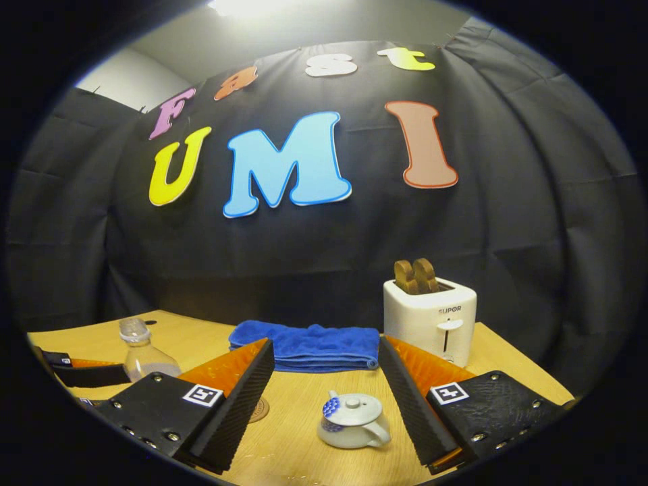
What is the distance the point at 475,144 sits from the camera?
0.456m

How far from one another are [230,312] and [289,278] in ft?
0.765

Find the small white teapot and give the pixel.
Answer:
(353, 421)

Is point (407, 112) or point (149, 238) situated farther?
point (149, 238)

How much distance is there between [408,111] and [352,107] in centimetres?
16.6

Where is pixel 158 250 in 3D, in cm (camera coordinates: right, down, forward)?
(-58.5, 2.7, 60.1)

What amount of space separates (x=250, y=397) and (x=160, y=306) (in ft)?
2.710

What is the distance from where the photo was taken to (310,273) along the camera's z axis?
1.702ft

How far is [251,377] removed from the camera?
89mm

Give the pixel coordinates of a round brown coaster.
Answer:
(260, 410)

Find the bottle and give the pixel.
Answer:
(143, 354)

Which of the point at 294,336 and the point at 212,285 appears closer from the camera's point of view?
the point at 294,336

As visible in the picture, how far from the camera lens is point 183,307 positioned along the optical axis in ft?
1.962

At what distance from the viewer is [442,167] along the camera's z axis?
1.572 ft

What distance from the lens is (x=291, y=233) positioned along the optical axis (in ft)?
1.728

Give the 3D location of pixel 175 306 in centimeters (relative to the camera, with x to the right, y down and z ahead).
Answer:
(-53.2, 25.1, 60.6)

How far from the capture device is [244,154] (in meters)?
0.564

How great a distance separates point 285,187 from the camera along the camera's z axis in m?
0.529

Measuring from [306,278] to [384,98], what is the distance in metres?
0.643

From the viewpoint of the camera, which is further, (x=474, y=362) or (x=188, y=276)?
(x=188, y=276)

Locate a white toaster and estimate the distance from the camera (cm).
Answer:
(429, 317), 25.1 cm

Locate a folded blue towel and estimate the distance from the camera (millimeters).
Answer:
(308, 346), 392 millimeters
